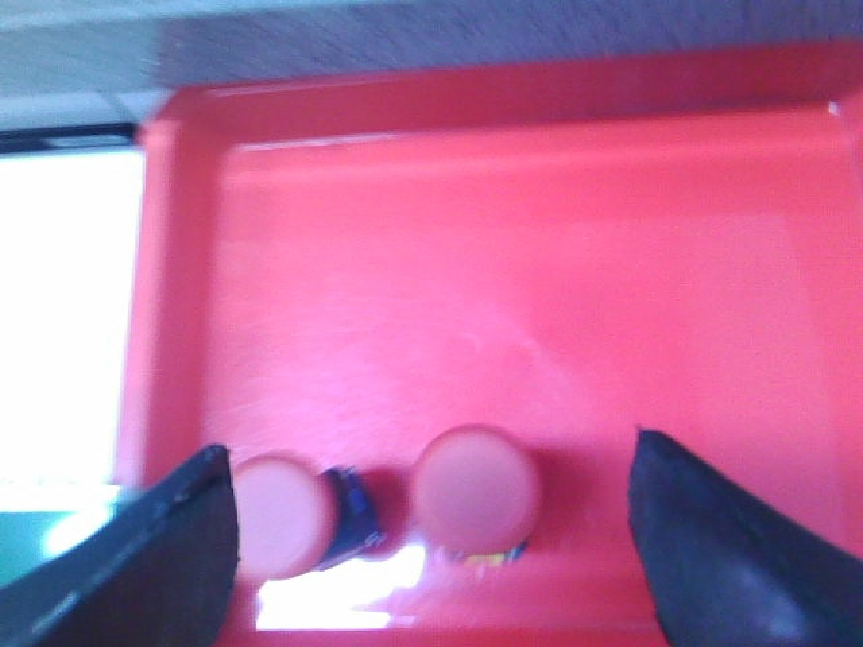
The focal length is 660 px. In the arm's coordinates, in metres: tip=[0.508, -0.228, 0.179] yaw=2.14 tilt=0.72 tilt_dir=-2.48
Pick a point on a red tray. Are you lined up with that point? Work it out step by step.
Red tray: at (568, 255)
Where the gripper would land, going straight down: (464, 516)
Offset right in the image ~ 0.045 m
Offset up in the image ~ 0.110 m
Image right, in the arm's axes = (cos(yaw), sin(yaw)) = (cos(2.14), sin(2.14)) = (-0.539, 0.842)
Image up, in the arm's axes = (-sin(yaw), cos(yaw)) = (-0.842, -0.539)
Move = offset right * image right + offset up * image up = 0.045 * (-0.539, 0.842) + 0.110 * (-0.842, -0.539) = (-0.117, -0.021) m
Target = tip + move = (0.508, -0.228) + (-0.117, -0.021) = (0.391, -0.249) m
Distance to move = sqrt((-0.117)**2 + (-0.021)**2) = 0.119 m
Lined up (within 0.02 m)? 0.119 >= 0.02, so no
